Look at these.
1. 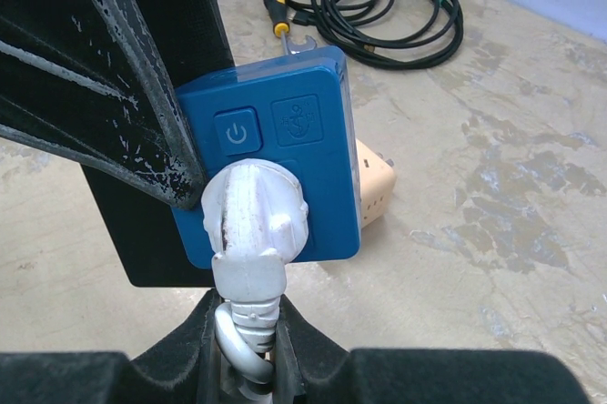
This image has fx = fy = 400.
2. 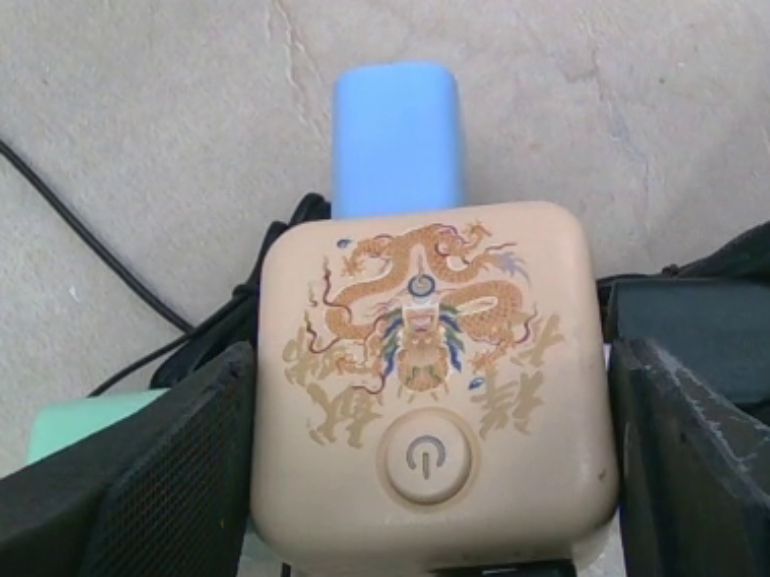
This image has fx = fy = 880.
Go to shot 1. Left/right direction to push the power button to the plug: right.
